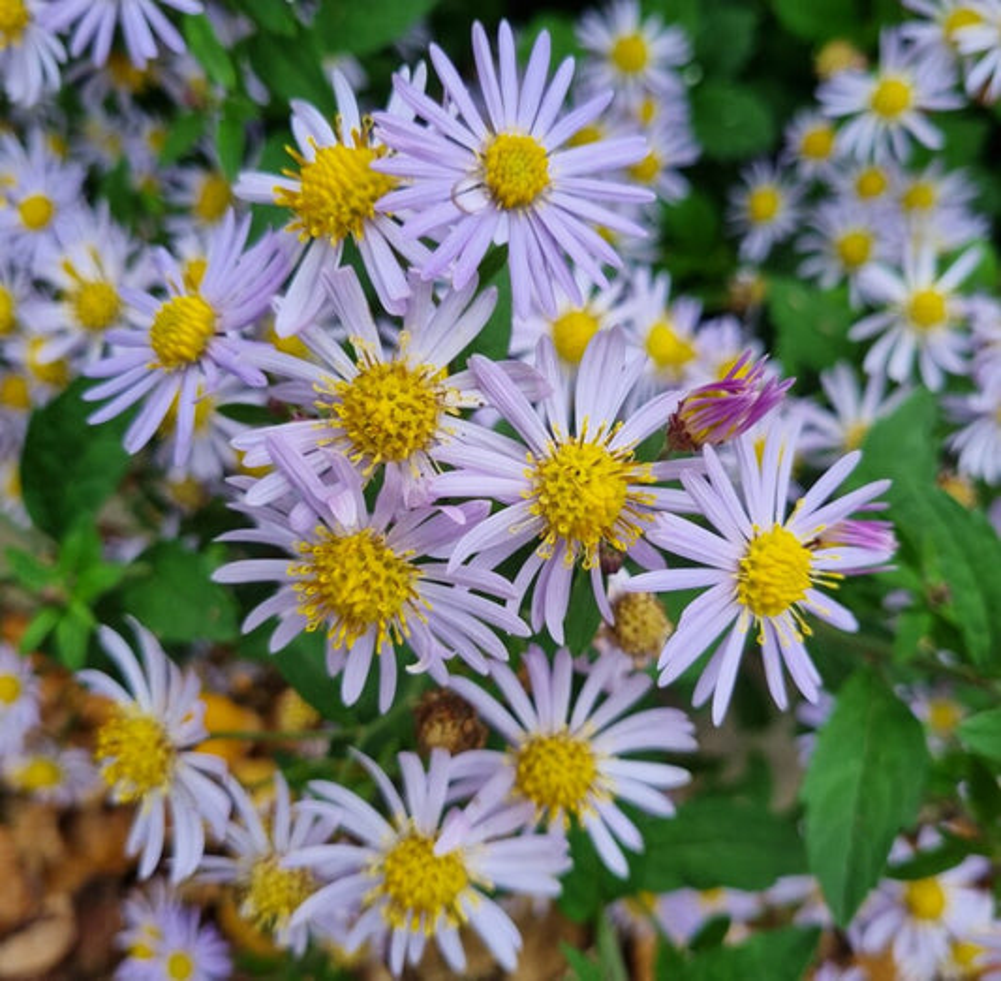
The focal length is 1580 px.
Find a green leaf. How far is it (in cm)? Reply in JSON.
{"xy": [861, 790], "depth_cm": 17.7}
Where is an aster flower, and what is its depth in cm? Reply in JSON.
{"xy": [564, 474], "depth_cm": 14.9}
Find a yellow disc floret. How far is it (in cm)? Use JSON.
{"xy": [586, 497], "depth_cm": 14.6}
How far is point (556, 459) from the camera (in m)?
0.151
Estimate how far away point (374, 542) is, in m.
0.152
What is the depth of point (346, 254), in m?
0.161
